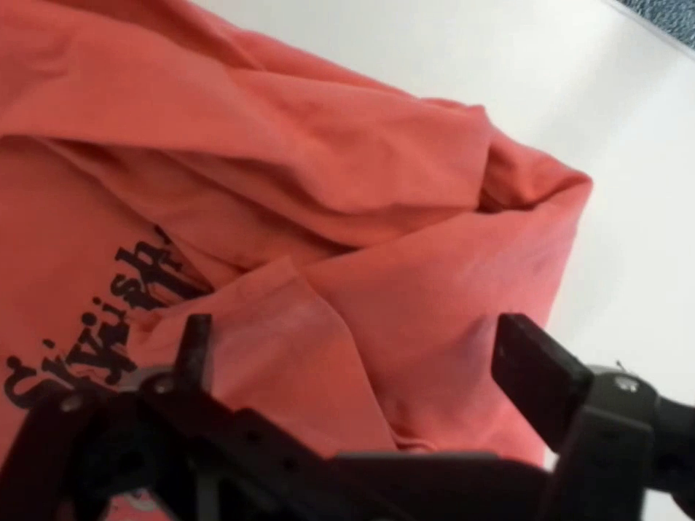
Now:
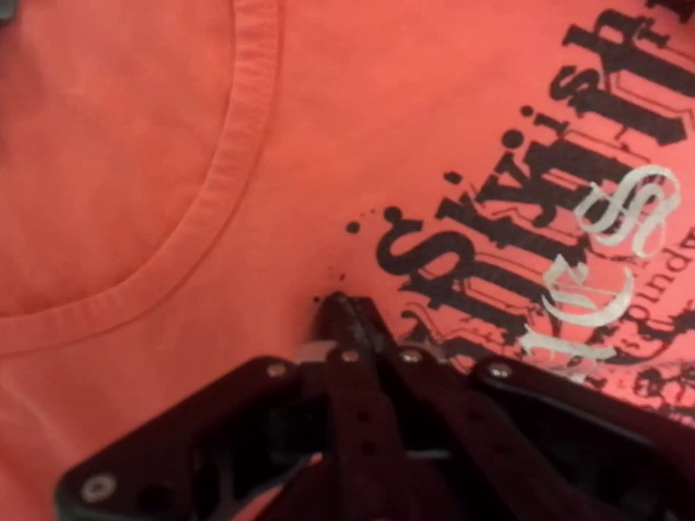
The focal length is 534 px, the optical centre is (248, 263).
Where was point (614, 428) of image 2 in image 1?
on the gripper
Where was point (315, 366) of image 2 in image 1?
on the gripper
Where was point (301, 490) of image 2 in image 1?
on the gripper
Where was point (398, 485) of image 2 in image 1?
on the gripper
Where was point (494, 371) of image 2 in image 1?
on the gripper
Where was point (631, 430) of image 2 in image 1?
on the gripper
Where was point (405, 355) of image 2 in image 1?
on the gripper
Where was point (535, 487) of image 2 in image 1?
on the gripper
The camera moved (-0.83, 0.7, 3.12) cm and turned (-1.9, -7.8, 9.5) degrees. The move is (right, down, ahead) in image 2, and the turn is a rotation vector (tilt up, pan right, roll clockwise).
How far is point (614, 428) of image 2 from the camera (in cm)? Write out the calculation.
Match in image 1: it moves with the camera, so can't triangulate
Depth by eye ≈ 10.0 cm
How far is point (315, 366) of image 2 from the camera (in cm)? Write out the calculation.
Match in image 1: it moves with the camera, so can't triangulate
Depth by eye ≈ 13.2 cm
